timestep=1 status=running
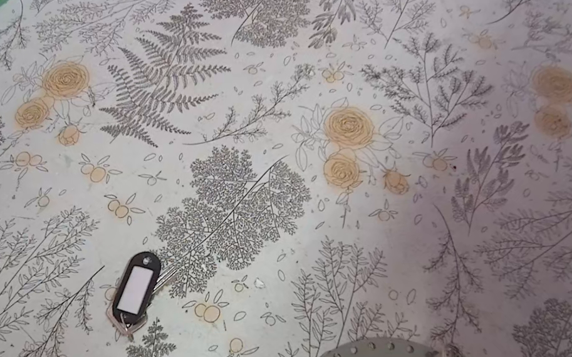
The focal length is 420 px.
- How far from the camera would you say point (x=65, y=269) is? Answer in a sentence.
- It's 256 mm away.
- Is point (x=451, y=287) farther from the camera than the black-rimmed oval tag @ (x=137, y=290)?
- yes
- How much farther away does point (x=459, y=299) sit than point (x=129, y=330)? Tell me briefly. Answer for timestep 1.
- Around 49 mm, I think.
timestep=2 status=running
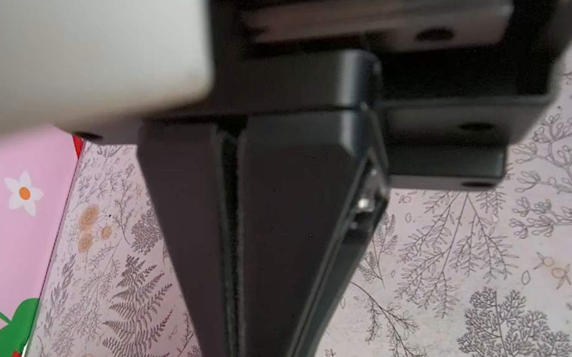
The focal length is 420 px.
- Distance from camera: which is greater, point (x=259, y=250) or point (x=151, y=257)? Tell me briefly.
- Point (x=151, y=257).
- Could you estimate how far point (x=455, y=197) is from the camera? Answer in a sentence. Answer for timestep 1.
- Its depth is about 333 mm.
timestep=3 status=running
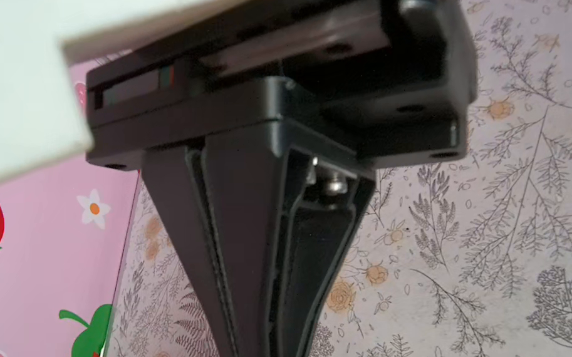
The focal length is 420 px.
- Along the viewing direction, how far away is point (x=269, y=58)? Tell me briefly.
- Roughly 105 mm from the viewpoint.
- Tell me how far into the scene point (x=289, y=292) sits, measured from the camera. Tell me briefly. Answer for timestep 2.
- Looks like 79 mm.
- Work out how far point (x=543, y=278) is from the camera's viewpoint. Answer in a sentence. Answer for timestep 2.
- That's 312 mm.
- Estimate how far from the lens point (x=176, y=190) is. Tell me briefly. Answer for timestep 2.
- About 83 mm.
